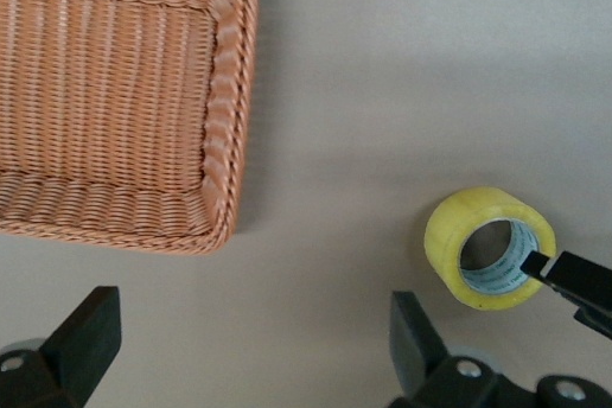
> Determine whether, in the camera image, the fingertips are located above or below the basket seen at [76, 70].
below
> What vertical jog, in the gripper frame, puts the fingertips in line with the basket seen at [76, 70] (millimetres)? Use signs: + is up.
104
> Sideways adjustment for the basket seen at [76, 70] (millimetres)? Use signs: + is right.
-181
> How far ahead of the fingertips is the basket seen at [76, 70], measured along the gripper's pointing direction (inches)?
10.4
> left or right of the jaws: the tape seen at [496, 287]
right
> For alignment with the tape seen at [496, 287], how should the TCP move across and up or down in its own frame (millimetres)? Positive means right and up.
(218, -107)
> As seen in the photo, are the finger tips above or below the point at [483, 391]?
above
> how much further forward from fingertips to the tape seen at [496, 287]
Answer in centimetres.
27.9
